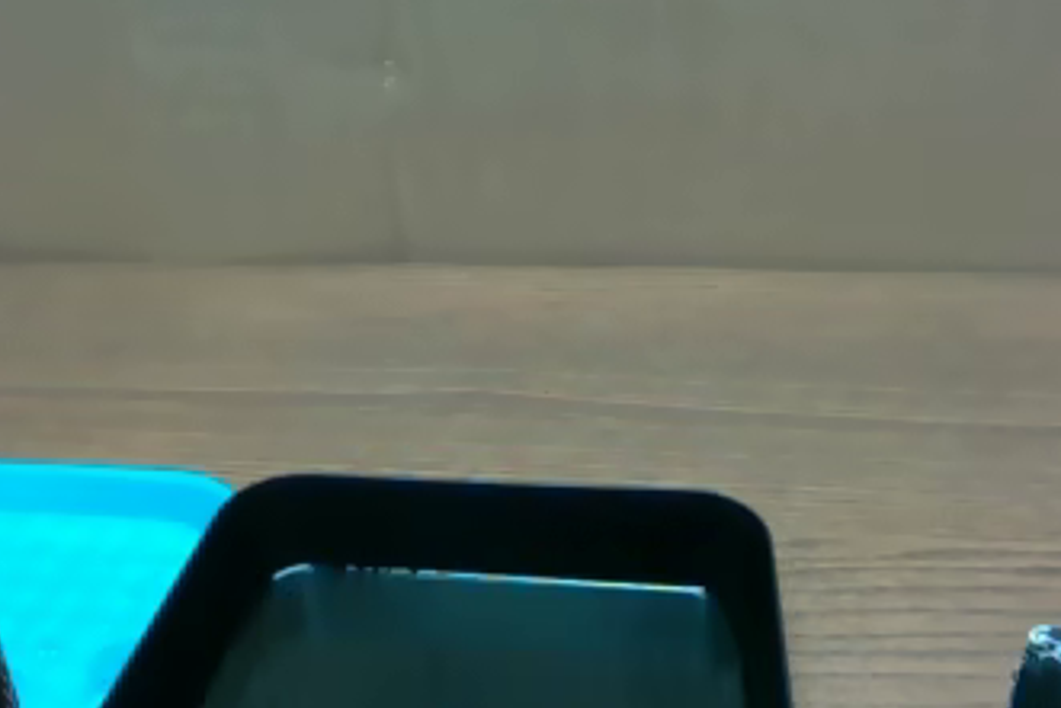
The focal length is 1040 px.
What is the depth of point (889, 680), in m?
0.33
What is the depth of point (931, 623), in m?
0.35
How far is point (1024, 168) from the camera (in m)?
0.58
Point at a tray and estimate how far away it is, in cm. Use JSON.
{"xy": [389, 603], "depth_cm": 36.9}
